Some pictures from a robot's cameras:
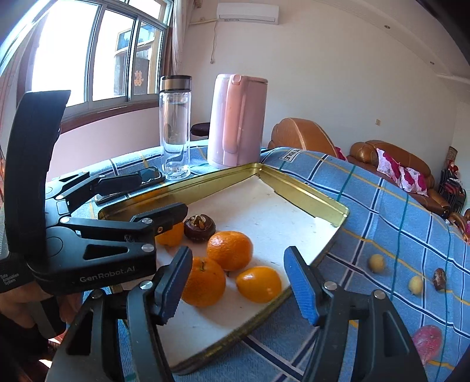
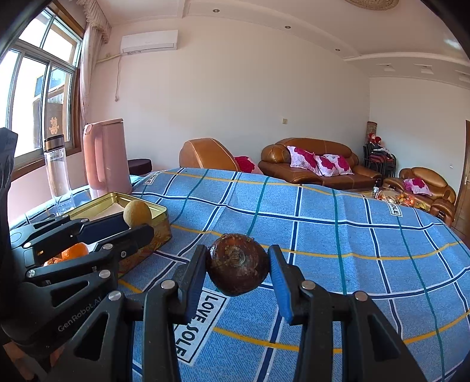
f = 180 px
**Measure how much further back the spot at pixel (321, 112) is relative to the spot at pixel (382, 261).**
About 266.8 cm

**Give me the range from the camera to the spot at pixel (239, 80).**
About 232.5 cm

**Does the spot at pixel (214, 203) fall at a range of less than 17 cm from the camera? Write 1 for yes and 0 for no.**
0

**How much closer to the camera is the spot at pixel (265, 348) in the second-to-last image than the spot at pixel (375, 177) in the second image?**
241.3 cm

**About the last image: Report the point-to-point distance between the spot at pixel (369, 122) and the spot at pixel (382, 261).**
About 467.3 cm

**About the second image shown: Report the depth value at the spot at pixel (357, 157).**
About 315.1 cm

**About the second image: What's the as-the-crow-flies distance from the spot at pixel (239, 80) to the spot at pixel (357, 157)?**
About 277.4 cm

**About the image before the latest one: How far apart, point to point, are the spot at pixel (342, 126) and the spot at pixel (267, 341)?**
About 274.4 cm

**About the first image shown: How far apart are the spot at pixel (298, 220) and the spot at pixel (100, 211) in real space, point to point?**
About 28.0 cm

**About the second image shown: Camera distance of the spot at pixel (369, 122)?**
About 330.7 cm

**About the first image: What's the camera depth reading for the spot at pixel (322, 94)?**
About 192.2 cm

